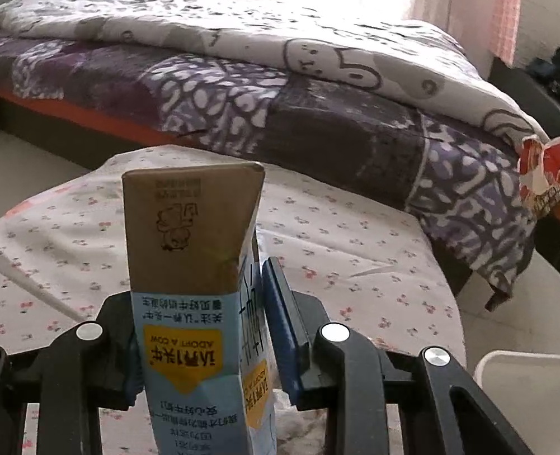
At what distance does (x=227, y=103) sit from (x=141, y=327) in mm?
572

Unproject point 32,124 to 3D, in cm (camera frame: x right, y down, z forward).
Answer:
(-82.1, -33.3, 90.2)

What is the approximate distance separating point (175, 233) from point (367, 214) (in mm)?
451

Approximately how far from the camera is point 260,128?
579mm

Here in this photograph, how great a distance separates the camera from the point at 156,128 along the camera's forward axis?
655mm

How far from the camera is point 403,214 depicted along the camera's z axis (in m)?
0.524

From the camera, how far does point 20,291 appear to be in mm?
302

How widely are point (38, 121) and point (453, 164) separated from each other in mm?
1145

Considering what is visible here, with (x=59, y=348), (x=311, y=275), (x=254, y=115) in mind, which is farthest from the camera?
(x=254, y=115)

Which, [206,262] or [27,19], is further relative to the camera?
[27,19]

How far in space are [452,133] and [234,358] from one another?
0.615 meters

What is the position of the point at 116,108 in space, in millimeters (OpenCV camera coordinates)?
(-357, -261, 667)

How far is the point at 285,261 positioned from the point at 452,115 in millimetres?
451

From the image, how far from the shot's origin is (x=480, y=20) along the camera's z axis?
5.809 feet

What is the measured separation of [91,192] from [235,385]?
0.468 meters

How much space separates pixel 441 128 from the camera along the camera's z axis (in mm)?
562

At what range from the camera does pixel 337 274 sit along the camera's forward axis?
0.398 metres

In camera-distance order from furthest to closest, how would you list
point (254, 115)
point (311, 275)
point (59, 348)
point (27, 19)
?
point (27, 19) → point (254, 115) → point (311, 275) → point (59, 348)

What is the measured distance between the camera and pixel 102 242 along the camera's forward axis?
0.380 m

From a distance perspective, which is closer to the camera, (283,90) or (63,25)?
(283,90)

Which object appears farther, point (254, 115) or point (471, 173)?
point (254, 115)

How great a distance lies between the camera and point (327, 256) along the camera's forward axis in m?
0.415

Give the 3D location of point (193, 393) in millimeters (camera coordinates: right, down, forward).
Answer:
(-19, 40, 73)
